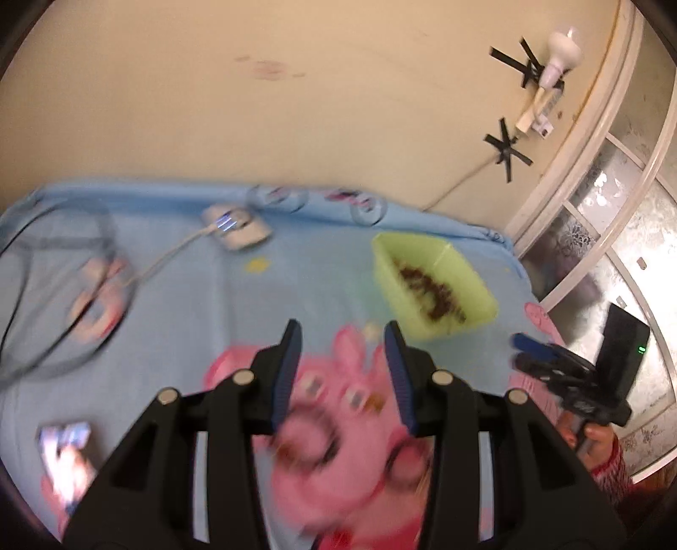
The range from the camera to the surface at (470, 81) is 322 millimeters.
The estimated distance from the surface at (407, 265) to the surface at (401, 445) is 270 millimeters.
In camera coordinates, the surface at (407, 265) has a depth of 409 millimeters.
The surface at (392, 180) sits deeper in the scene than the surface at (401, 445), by 236 millimeters.
